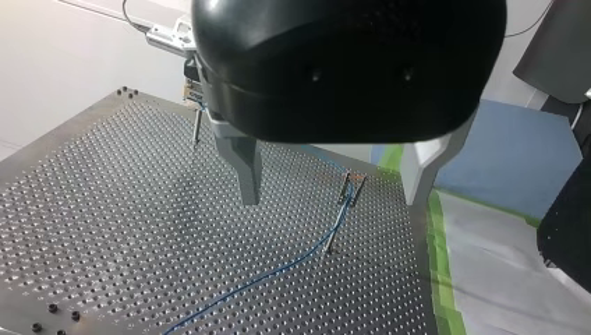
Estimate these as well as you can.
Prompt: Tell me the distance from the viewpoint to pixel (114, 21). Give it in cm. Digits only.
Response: 147.1

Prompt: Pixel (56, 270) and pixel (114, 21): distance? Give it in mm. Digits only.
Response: 1156

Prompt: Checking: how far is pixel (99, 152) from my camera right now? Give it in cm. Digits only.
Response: 83.6

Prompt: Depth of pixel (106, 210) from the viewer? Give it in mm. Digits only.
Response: 706

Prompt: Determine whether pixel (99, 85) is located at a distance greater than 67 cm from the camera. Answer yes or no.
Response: yes

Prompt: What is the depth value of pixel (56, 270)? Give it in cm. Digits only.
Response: 58.2

